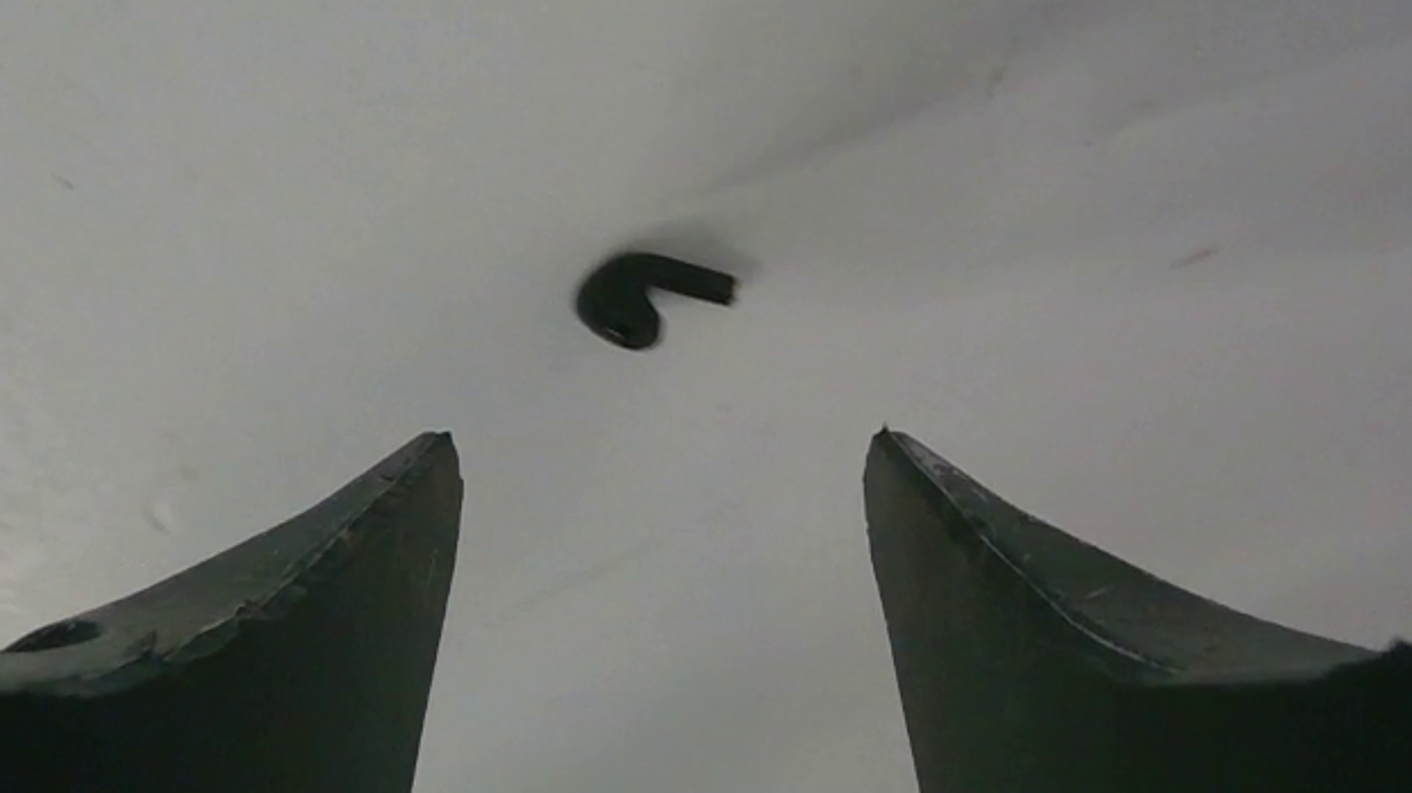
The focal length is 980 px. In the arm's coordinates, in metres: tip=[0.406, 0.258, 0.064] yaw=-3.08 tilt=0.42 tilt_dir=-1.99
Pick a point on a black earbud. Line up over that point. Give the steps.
Black earbud: at (612, 294)
Spot straight below the gripper: (622, 328)
Gap right in the image: about -0.002 m
Gap up in the image: about 0.005 m
Image right, in the arm's axes = (cos(yaw), sin(yaw)) = (cos(-3.08), sin(-3.08)) = (-0.998, -0.062)
Image up, in the arm's axes = (-sin(yaw), cos(yaw)) = (0.062, -0.998)
Move = gap right * image right + gap up * image up = -0.002 * (-0.998, -0.062) + 0.005 * (0.062, -0.998) = (0.002, -0.005) m
Target = tip + move = (0.406, 0.258) + (0.002, -0.005) = (0.408, 0.253) m
Distance to move = sqrt(0.002^2 + (-0.005)^2) = 0.005 m
Lined up before the move (within 0.02 m)? 0.005 < 0.02, so yes
